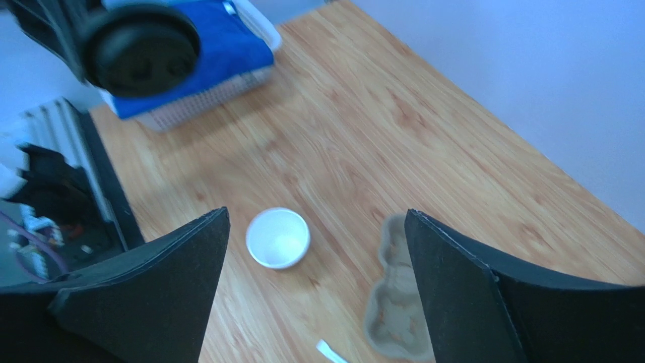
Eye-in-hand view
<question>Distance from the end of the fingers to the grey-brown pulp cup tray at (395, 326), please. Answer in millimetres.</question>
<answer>409</answer>
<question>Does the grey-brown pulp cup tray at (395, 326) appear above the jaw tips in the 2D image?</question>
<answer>no</answer>
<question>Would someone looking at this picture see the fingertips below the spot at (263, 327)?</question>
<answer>no</answer>
